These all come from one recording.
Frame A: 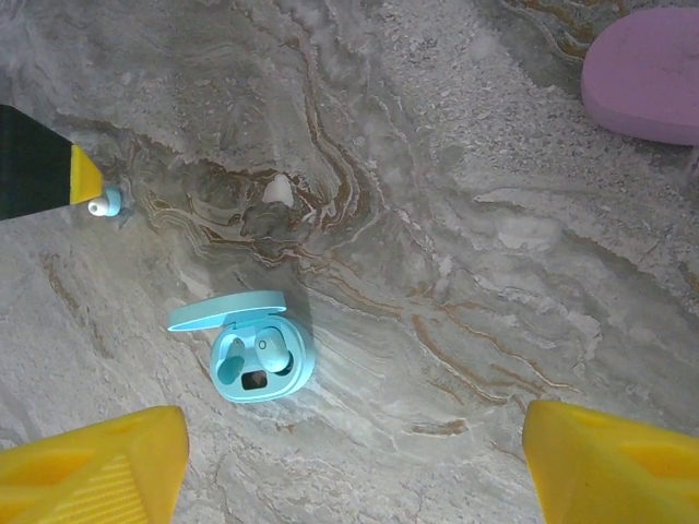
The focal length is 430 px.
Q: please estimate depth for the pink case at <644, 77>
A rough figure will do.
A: ~15 cm.
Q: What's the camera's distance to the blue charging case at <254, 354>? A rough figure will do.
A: ~21 cm.
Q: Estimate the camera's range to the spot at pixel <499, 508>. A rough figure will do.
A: ~17 cm.
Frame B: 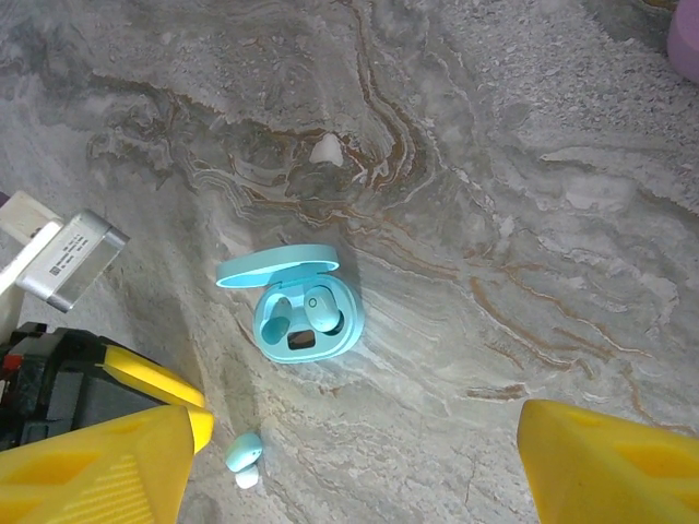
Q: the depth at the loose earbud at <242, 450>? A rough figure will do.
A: ~22 cm.
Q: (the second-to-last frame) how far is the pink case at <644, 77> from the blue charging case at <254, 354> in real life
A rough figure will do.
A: ~20 cm.
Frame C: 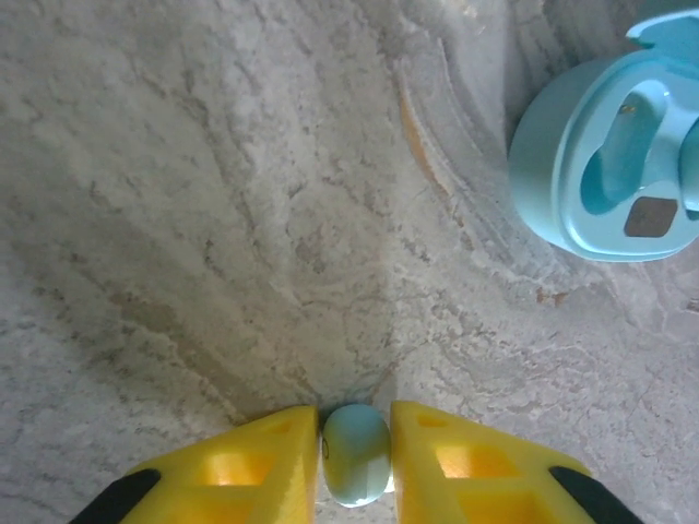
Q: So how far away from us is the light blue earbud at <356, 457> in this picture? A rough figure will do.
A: ~9 cm.
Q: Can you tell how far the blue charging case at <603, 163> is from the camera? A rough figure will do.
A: ~9 cm.
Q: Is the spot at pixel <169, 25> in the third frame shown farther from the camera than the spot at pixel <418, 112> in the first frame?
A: No.
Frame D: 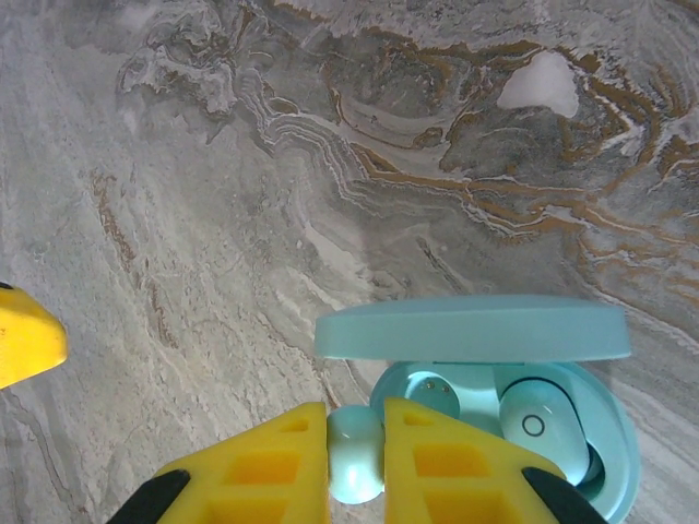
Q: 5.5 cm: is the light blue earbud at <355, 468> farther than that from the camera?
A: Yes.
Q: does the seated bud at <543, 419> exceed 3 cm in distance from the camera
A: Yes.
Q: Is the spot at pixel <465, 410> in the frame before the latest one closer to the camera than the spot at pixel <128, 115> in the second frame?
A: Yes.
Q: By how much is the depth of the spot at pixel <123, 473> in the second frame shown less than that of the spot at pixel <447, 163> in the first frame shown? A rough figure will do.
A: 13 cm.
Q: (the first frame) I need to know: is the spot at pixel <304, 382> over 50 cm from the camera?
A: No.
